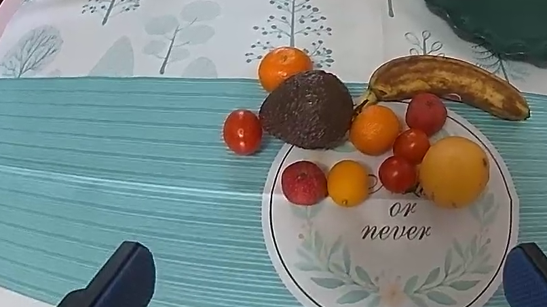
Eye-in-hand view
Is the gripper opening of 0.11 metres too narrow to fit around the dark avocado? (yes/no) No
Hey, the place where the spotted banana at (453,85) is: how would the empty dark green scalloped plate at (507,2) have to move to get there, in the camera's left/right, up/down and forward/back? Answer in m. Left: 0.10 metres, down: 0.11 metres, back: 0.09 metres
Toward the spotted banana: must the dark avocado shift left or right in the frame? Right
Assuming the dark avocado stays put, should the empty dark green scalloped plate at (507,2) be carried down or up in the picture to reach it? Down
